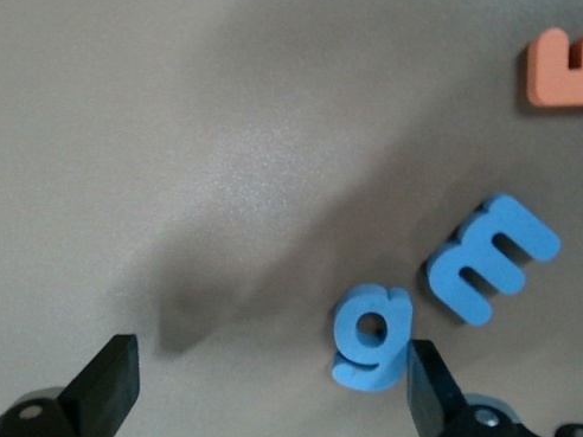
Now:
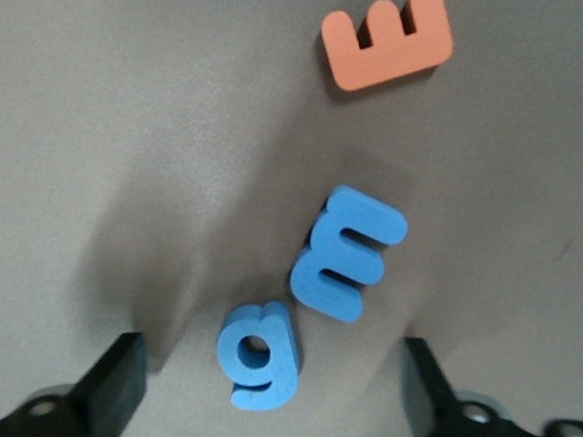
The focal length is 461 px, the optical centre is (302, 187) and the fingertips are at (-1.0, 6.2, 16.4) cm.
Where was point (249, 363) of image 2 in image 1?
[363, 340]
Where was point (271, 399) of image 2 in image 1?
[373, 382]
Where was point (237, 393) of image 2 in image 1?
[341, 367]
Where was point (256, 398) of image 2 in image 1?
[358, 376]
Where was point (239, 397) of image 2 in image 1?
[342, 371]
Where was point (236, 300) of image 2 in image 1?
[364, 275]
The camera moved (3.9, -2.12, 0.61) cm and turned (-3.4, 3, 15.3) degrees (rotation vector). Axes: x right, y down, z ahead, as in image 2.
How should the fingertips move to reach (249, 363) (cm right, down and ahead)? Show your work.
In image 1: (363, 340)
Lens distortion: small
With the camera's turn undone = (363, 340) rotated by (3.4, -3, -15.3) degrees = (372, 292)
Shift in x = 372 - 249 = 123 px
Pixels from centre = 372 - 302 = 70 px
Depth = (focal length * move right - pixels from centre * move ahead) / shift = (461 * 3.9 - 70 * 0.61) / 123 = (1797.9 - 42.7) / 123 = 1755.2 / 123 = 14.3 cm
Right of the camera = (x - centre x) * depth / focal length = (249 - 302) * 14.3 / 461 = -1.6 cm
Down from the camera = (y - centre y) * depth / focal length = (363 - 187) * 14.3 / 461 = 5.5 cm
From the fingertips = (right, down, depth) - fingertips = (-1.6, 5.5, 14.3) - (-1.0, 6.2, 16.4) = (-0.6, -0.7, -2.1) cm
Between the fingers? yes
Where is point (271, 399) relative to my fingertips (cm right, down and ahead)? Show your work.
In image 1: (373, 382)
Lens distortion: small
With the camera's turn undone = (373, 382) rotated by (3.4, -3, -15.3) degrees = (391, 328)
Shift in x = 391 - 271 = 120 px
Pixels from centre = 391 - 302 = 89 px
Depth = (focal length * move right - pixels from centre * move ahead) / shift = (461 * 3.9 - 89 * 0.61) / 120 = (1797.9 - 54.29) / 120 = 1743.61 / 120 = 14.5 cm
Right of the camera = (x - centre x) * depth / focal length = (271 - 302) * 14.5 / 461 = -1.0 cm
Down from the camera = (y - centre y) * depth / focal length = (399 - 187) * 14.5 / 461 = 6.7 cm
From the fingertips = (right, down, depth) - fingertips = (-1.0, 6.7, 14.5) - (-1.0, 6.2, 16.4) = (0.0, 0.5, -1.9) cm
Between the fingers? yes
